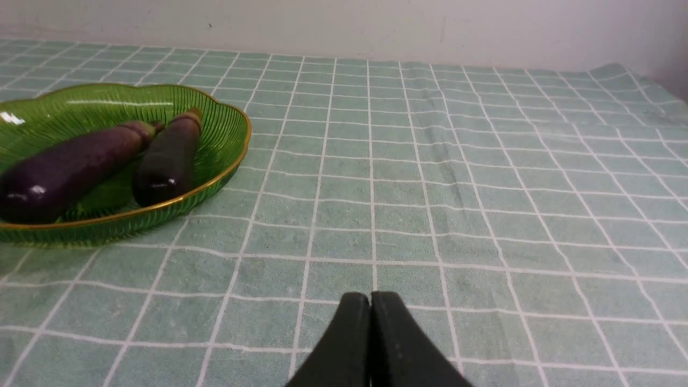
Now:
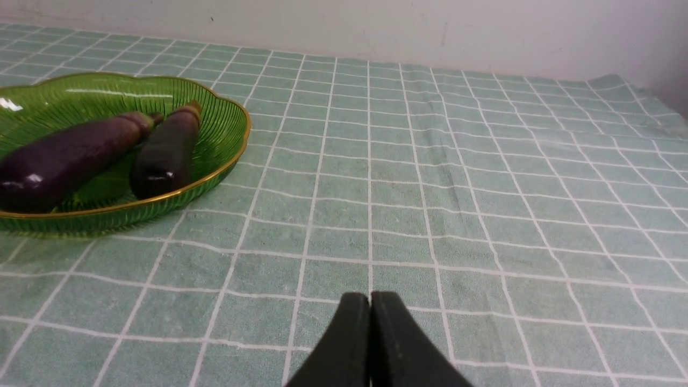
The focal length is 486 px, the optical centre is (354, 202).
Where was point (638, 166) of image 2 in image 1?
[642, 156]
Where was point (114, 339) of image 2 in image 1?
[119, 346]
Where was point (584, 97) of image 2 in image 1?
[586, 88]
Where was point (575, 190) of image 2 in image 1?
[579, 182]
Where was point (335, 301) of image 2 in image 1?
[337, 302]
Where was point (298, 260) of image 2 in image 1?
[301, 262]
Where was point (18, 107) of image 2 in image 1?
[21, 121]
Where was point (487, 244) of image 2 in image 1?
[492, 241]
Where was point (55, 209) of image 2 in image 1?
[59, 220]
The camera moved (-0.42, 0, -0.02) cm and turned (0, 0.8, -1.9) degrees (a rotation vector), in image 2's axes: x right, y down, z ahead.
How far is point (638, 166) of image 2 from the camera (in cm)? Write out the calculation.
In image 1: (642, 156)
Lens distortion: small
Without the rotation = (642, 156) rotated by (0, -0.8, 1.9) degrees = (634, 166)
Shift in x = 634 - 638 = -4 px, too small to triangulate
Depth: about 53.1 cm
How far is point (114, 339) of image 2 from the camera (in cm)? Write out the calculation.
In image 1: (119, 346)
Lens distortion: small
Without the rotation = (119, 346) rotated by (0, -0.8, 1.9) degrees = (106, 339)
Shift in x = 106 - 114 = -8 px, too small to triangulate
Depth: about 27.7 cm
